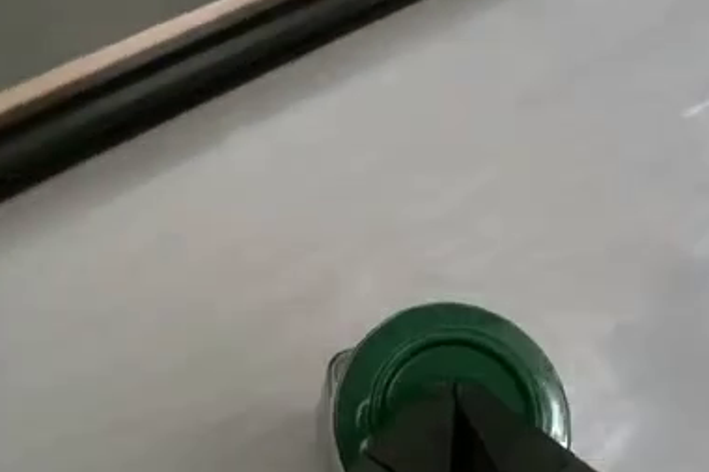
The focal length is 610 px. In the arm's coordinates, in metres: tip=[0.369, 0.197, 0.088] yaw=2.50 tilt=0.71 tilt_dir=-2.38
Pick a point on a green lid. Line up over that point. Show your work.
Green lid: at (446, 344)
Where the gripper would land: (389, 464)
Gap right in the picture ≈ -0.002 m
Gap up in the picture ≈ 0.012 m
Picture right, in the arm's axes = (cos(yaw), sin(yaw)) = (cos(2.50), sin(2.50)) = (-0.801, 0.598)
Picture up, in the arm's axes = (-sin(yaw), cos(yaw)) = (-0.598, -0.801)
Move = gap right × picture right + gap up × picture up = -0.002 × (-0.801, 0.598) + 0.012 × (-0.598, -0.801) = (-0.006, -0.011) m
Target = tip + move = (0.369, 0.197) + (-0.006, -0.011) = (0.363, 0.186) m
Distance to move = √((-0.006)² + (-0.011)²) = 0.013 m
Already lined up (within 0.02 m)? 0.013 < 0.02, so yes
